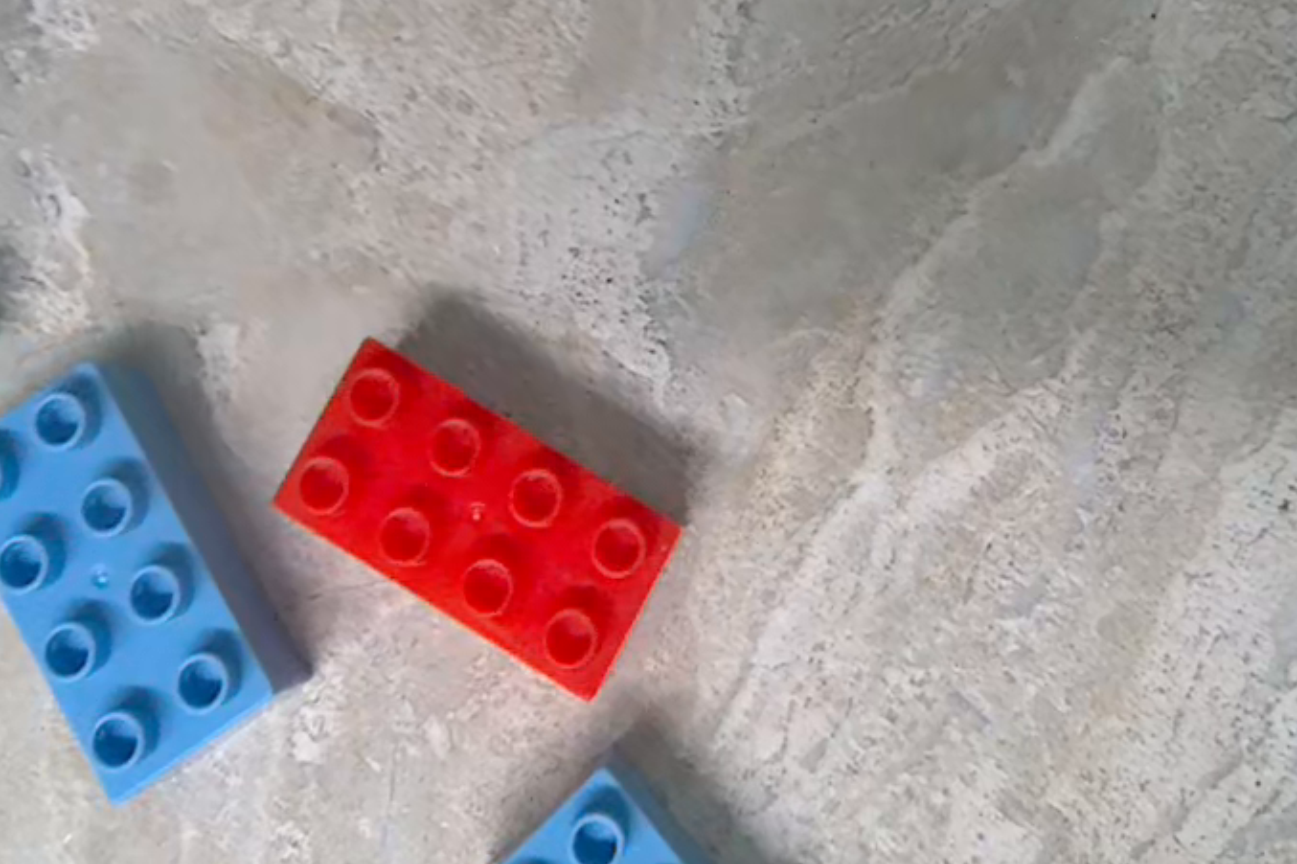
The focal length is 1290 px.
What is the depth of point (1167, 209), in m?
0.245
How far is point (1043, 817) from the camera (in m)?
0.230
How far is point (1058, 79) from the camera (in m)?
0.248
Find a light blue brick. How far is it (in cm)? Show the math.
Position in the image: (127, 589)
Opposite edges: (23, 406), (212, 742)
Size in the image = √((212 − 23)² + (742 − 406)²) = 386 px
True size ≈ 6.1 cm
Depth = focal length × true size ÷ size in the image = 1290 × 6.1 ÷ 386 = 20.4 cm
